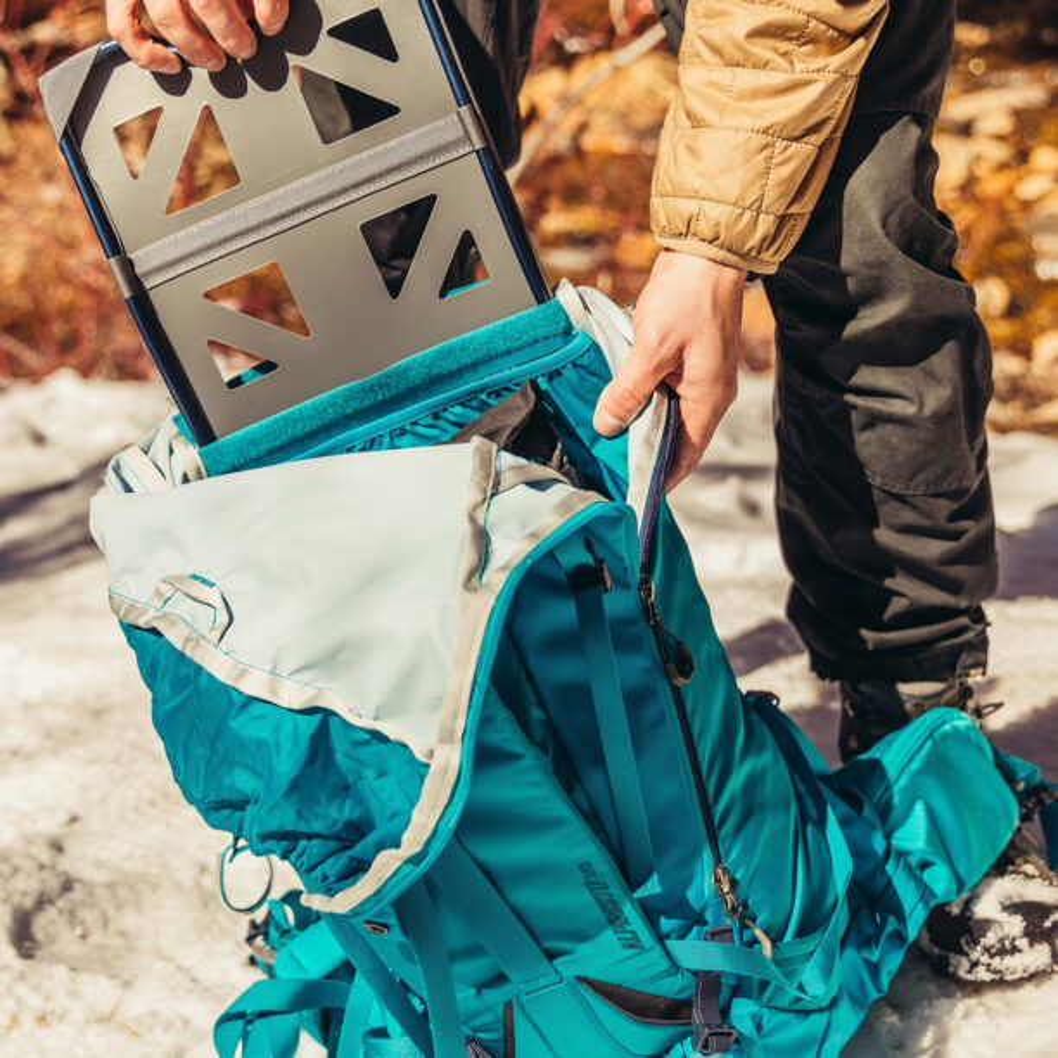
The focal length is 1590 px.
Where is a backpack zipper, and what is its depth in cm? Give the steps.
Position in the image: (681, 676)
Opposite edges: (671, 396), (770, 956)
Span in pixels = √((770 − 671)² + (956 − 396)²) = 569 px
Physical span ≈ 43.4 cm
Depth = focal length × physical span / span in pixels = 1590 × 43.4 / 569 = 121.3 cm
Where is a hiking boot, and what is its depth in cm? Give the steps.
Position in the image: (896, 709)
Opposite edges: (839, 725), (970, 688)
Span in pixels = √((970 − 839)² + (725 − 688)²) = 136 px
Physical span ≈ 13.7 cm
Depth = focal length × physical span / span in pixels = 1590 × 13.7 / 136 = 160.2 cm
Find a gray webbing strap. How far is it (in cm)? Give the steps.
Position in the image: (306, 197)
Opposite edges: (137, 274), (476, 125)
Span in pixels = √((476 − 137)² + (274 − 125)²) = 370 px
Physical span ≈ 29.0 cm
Depth = focal length × physical span / span in pixels = 1590 × 29.0 / 370 = 124.6 cm
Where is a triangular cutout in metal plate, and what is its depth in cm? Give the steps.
Position in the image: (367, 33)
Opposite edges: (339, 23), (396, 50)
Span in pixels = √((396 − 339)² + (50 − 23)²) = 63 px
Physical span ≈ 5.4 cm
Depth = focal length × physical span / span in pixels = 1590 × 5.4 / 63 = 136.3 cm
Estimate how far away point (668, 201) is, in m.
1.276
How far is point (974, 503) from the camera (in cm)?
152.7
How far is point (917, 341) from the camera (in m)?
1.426
